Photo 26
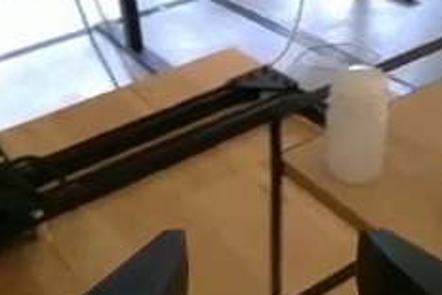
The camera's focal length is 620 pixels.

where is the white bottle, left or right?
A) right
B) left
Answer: A
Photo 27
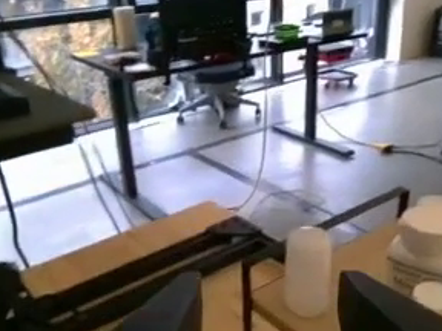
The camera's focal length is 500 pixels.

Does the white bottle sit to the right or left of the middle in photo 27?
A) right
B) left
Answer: A
